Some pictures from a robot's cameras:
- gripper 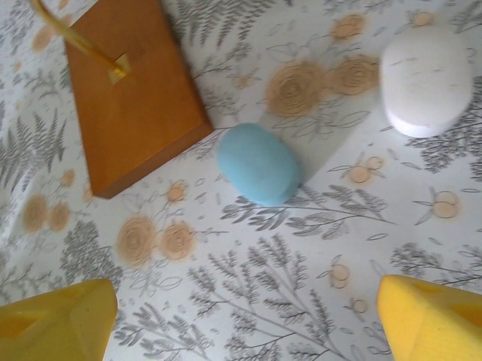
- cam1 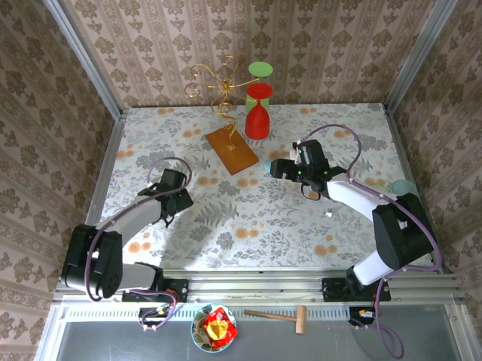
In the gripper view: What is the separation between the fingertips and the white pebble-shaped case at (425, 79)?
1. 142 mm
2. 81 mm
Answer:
1. 142 mm
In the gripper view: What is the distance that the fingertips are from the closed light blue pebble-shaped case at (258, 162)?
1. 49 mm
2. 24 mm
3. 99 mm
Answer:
3. 99 mm
